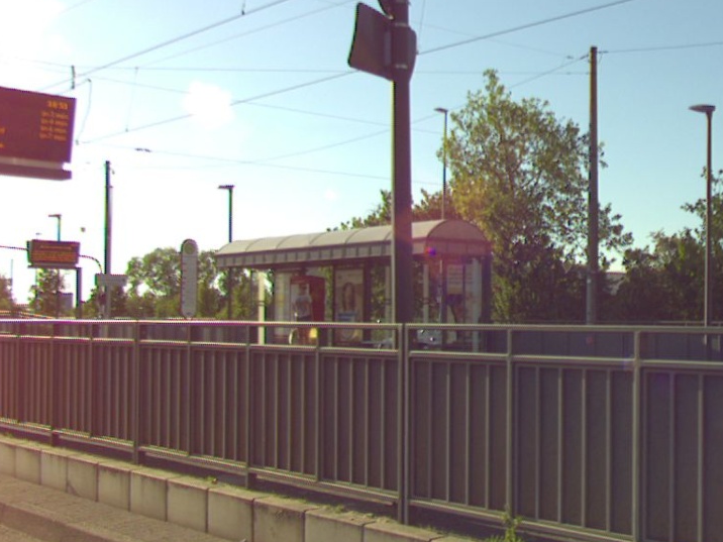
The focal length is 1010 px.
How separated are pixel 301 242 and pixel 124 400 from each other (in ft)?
55.8

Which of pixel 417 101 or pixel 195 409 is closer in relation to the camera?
pixel 417 101

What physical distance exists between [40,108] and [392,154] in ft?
27.8

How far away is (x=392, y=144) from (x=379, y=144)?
0.07m

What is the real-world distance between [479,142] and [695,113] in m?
24.3

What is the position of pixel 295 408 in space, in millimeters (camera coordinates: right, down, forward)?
(-336, 733, 5641)

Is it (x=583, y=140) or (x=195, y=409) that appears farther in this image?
(x=583, y=140)

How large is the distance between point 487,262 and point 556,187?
64.0ft

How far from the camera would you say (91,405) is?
304 inches

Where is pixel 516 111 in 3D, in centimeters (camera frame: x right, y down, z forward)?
(673, -666, 4293)

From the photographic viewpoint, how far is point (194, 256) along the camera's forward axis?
31.1 m

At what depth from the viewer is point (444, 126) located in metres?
43.5

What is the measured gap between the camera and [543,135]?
39233 millimetres

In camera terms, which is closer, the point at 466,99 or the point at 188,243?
the point at 188,243

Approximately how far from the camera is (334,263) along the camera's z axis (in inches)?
888

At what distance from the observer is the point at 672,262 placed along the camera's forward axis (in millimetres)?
36171

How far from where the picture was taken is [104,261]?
72.1 meters

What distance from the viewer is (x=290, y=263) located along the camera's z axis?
23954 millimetres

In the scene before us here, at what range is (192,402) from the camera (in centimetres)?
659

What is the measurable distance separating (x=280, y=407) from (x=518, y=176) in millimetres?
39441

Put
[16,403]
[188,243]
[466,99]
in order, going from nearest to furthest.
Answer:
1. [16,403]
2. [188,243]
3. [466,99]

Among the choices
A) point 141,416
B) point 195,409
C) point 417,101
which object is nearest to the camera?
point 417,101

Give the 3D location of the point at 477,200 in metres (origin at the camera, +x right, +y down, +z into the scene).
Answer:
(4.58, -2.67, 38.98)
